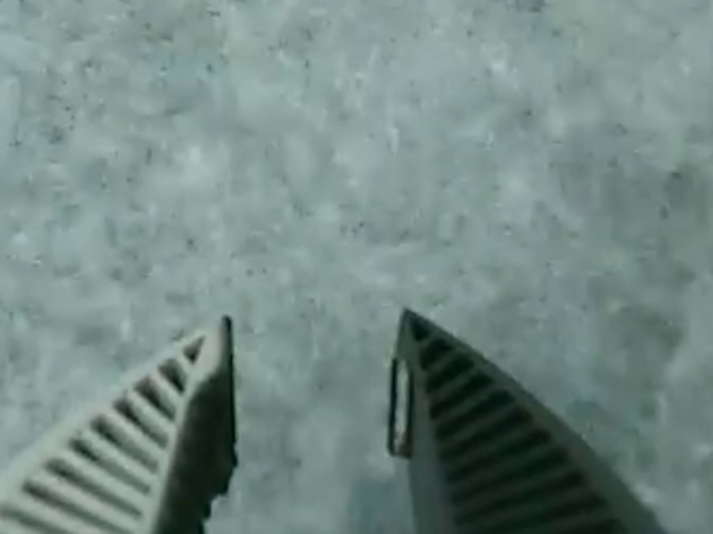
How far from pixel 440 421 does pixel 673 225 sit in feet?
0.280

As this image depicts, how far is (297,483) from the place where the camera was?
156mm

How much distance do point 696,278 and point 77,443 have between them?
114 millimetres

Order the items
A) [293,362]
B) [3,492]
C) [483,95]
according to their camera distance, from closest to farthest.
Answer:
[3,492] < [293,362] < [483,95]

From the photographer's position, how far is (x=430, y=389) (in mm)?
115

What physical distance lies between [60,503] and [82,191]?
88mm

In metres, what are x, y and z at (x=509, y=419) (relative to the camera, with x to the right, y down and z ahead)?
(0.017, 0.017, 0.108)

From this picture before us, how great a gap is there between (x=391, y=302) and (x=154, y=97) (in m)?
0.059

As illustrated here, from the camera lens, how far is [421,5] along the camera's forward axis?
189 mm

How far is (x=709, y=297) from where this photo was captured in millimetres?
171

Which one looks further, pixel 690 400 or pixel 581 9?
pixel 581 9

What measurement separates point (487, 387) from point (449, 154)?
2.83 inches

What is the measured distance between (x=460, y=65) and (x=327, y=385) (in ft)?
0.223

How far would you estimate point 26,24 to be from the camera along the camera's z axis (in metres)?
0.182

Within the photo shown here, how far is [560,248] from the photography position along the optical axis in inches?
6.78

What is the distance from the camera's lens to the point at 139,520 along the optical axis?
0.301ft

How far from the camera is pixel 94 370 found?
160 mm

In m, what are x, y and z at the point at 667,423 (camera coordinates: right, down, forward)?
(0.051, 0.026, 0.162)

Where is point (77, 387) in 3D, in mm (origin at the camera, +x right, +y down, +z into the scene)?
(-45, 20, 159)

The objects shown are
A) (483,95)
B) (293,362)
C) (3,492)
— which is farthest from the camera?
(483,95)

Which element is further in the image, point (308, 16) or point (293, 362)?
point (308, 16)

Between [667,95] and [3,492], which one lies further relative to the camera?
[667,95]

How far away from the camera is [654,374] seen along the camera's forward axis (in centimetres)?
16.5
